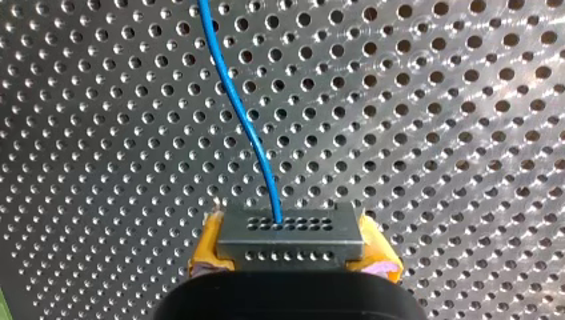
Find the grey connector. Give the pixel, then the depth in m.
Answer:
(289, 234), 0.122 m

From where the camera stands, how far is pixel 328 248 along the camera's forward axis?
11.9cm

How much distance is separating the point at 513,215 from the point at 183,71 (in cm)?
24.9

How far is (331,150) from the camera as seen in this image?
0.282 meters

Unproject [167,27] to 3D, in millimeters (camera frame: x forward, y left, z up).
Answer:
(267, 77, 95)

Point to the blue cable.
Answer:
(240, 106)

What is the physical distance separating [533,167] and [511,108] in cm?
4.5

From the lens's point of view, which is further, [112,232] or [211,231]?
[112,232]

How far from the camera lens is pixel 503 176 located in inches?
10.58

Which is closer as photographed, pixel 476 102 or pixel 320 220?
pixel 320 220

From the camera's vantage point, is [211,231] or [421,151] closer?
[211,231]

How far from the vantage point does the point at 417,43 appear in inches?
9.60

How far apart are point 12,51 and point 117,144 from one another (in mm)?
99

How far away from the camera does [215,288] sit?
0.086m

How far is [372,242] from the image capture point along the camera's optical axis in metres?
0.129

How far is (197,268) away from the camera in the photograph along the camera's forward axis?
12.2 centimetres

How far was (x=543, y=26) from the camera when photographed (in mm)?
228

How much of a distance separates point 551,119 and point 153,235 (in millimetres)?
305

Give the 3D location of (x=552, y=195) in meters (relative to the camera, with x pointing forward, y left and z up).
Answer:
(0.271, -0.180, -0.016)
